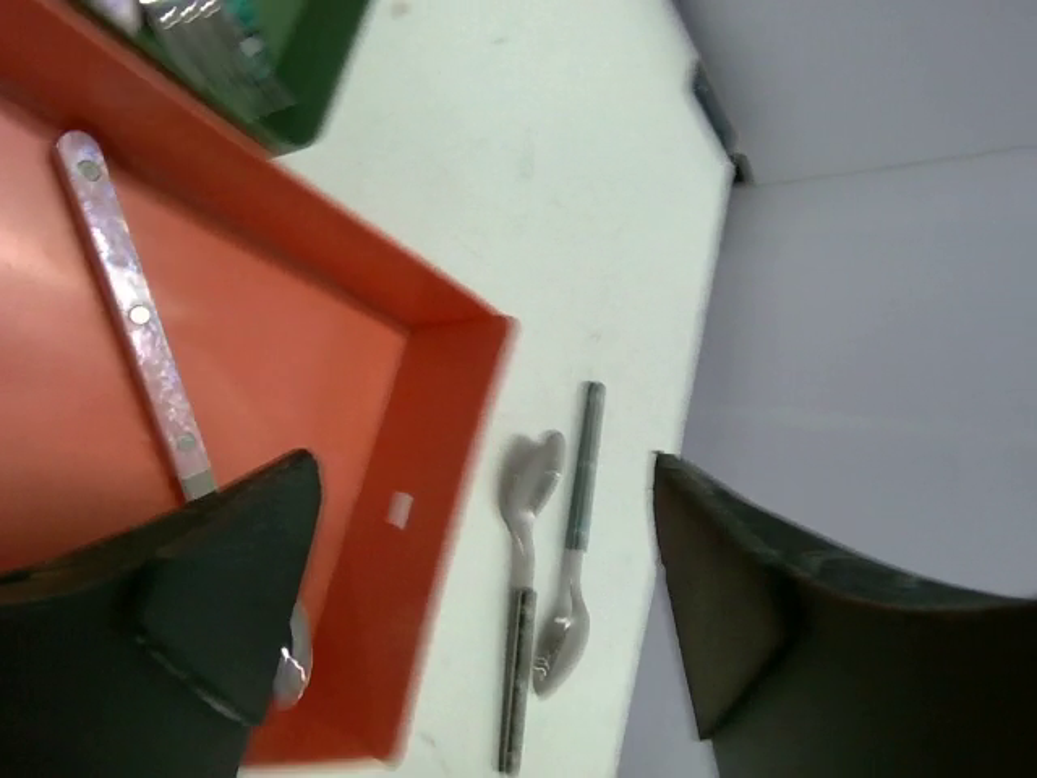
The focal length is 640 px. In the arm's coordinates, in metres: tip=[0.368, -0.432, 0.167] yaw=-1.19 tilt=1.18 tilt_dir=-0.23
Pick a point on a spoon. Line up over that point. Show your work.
Spoon: at (563, 639)
Going straight down, the gripper lands at: (197, 436)
Gap right in the picture ~ 0.238 m
Gap up in the picture ~ -0.150 m
Picture right, in the arm's axes = (cos(yaw), sin(yaw)) = (cos(-1.19), sin(-1.19)) = (0.372, -0.928)
Picture up, in the arm's axes = (-sin(yaw), cos(yaw)) = (0.928, 0.372)
Move = gap right * picture right + gap up * picture up = 0.238 * (0.372, -0.928) + (-0.150) * (0.928, 0.372) = (-0.051, -0.277) m
Target = tip + move = (0.368, -0.432) + (-0.051, -0.277) = (0.317, -0.709) m
Length of the move = sqrt((-0.051)**2 + (-0.277)**2) = 0.282 m
Already lined up (within 0.02 m)? 0.282 >= 0.02, so no
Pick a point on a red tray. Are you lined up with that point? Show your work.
Red tray: at (318, 339)
Going straight down, the gripper lands at: (197, 436)
Gap right in the picture ~ 0.055 m
Gap up in the picture ~ 0.037 m
Picture right, in the arm's axes = (cos(yaw), sin(yaw)) = (cos(-1.19), sin(-1.19)) = (0.372, -0.928)
Picture up, in the arm's axes = (-sin(yaw), cos(yaw)) = (0.928, 0.372)
Move = gap right * picture right + gap up * picture up = 0.055 * (0.372, -0.928) + 0.037 * (0.928, 0.372) = (0.055, -0.037) m
Target = tip + move = (0.368, -0.432) + (0.055, -0.037) = (0.423, -0.469) m
Length of the move = sqrt(0.055**2 + (-0.037)**2) = 0.066 m
Lined up (within 0.02 m)? 0.066 >= 0.02, so no
